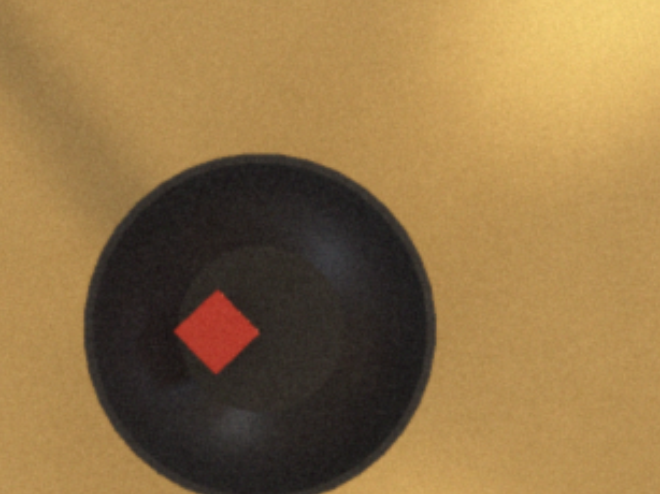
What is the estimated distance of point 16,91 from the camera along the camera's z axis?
0.32m

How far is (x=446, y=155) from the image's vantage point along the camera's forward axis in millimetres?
325

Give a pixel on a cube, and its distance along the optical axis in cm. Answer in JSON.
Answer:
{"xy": [216, 331], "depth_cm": 28.9}

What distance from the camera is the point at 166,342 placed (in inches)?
11.99

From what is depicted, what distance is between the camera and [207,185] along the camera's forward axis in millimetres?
290

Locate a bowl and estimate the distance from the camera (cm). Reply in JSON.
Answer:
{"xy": [308, 314], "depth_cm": 31.2}
